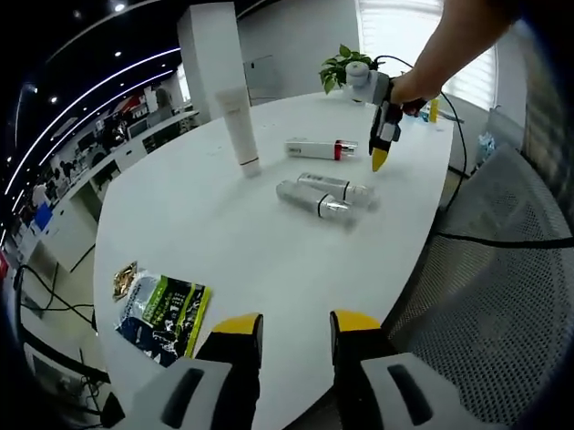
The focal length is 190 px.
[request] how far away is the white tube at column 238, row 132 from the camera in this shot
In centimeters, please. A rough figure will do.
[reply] 32 cm
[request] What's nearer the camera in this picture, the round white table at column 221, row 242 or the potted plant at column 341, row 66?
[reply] the round white table
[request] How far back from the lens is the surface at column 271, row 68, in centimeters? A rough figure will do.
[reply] 252 cm
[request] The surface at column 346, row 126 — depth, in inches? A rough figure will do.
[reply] 23 in
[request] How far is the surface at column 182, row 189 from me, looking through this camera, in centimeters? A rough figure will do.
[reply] 40 cm
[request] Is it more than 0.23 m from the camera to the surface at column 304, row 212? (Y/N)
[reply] Y
